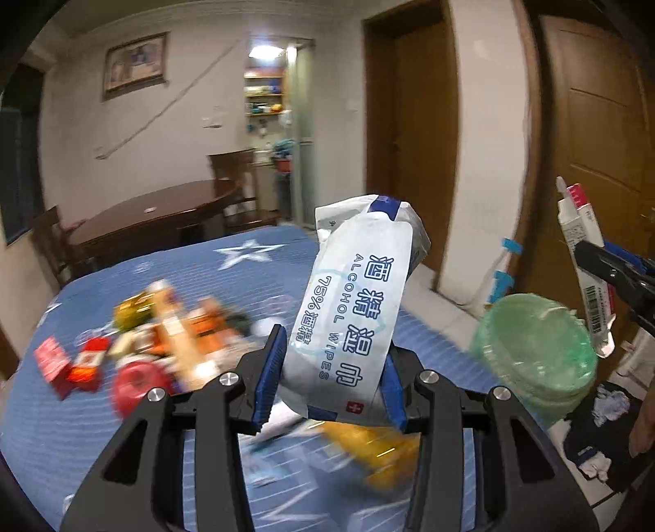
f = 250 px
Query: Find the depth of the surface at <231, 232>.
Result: Close to 189.7 cm.
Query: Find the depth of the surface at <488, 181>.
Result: Close to 113.6 cm.
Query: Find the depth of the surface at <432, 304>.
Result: Close to 166.0 cm.
